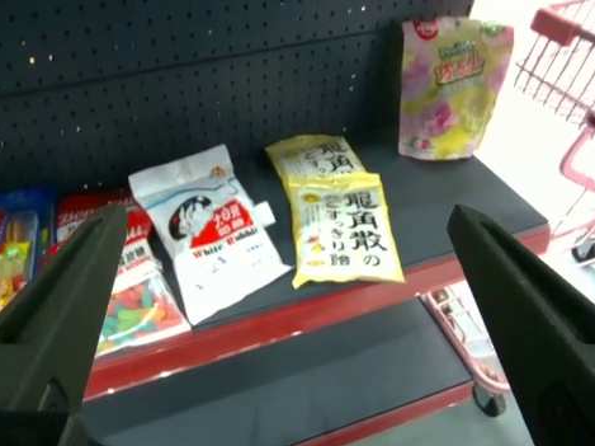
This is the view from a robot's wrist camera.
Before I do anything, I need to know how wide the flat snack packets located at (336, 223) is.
124 mm
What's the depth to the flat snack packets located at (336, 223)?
546 mm
